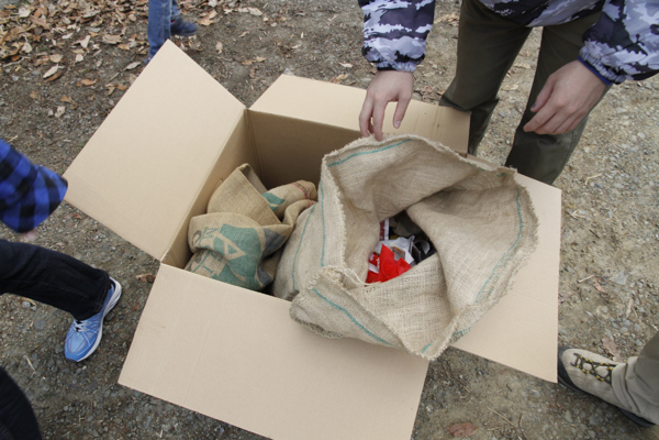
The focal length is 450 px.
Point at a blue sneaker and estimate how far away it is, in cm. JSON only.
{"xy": [90, 328], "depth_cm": 124.5}
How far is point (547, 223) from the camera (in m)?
0.847
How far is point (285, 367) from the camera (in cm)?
73.2
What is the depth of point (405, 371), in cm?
71.4
